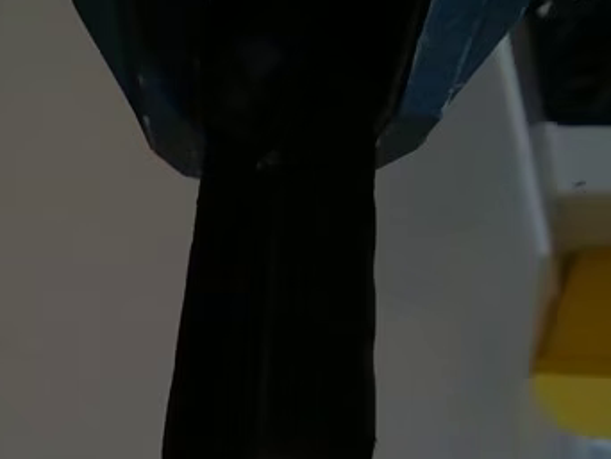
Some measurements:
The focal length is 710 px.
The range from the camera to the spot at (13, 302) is 34.1cm.
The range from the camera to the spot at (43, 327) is 35.9cm.
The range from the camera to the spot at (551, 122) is 110.7cm.
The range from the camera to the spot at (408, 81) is 8.3cm.
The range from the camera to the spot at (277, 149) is 7.2cm.
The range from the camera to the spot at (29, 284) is 35.0cm.
